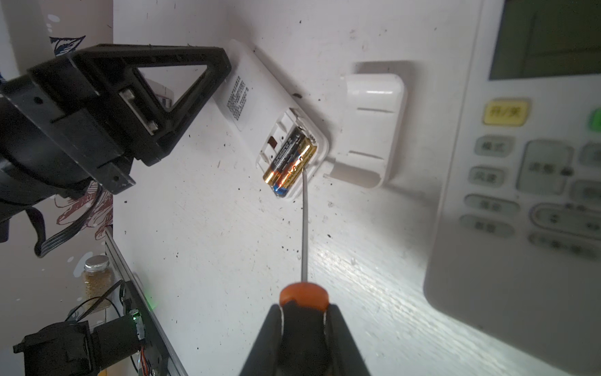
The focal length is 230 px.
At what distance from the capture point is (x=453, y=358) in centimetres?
10.9

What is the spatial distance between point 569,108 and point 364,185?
7.5 centimetres

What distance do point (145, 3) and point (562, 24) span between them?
454mm

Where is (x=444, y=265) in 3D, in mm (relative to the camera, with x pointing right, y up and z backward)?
(60, -30, -96)

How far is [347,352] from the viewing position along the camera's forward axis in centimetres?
6.1

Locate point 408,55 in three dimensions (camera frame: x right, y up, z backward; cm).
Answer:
(5.3, 6.0, -11.0)

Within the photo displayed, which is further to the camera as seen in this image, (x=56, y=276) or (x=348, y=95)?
(x=56, y=276)

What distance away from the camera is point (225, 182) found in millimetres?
225

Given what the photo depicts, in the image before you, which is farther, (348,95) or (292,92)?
(292,92)

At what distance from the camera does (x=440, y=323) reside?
0.368ft

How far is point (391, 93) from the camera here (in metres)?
0.11

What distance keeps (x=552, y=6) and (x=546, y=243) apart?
71mm

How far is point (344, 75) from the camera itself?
13.4 cm

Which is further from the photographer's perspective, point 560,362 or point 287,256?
point 287,256

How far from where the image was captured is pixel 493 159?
0.08 meters

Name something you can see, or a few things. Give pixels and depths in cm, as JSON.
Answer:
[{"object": "white remote control", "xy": [258, 99], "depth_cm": 16.1}, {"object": "orange-and-black screwdriver", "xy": [305, 292], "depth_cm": 8.6}, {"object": "loose white battery cover", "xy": [372, 124], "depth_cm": 12.3}]

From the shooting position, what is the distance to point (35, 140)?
131 millimetres

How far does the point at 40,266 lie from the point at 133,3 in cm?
58.8
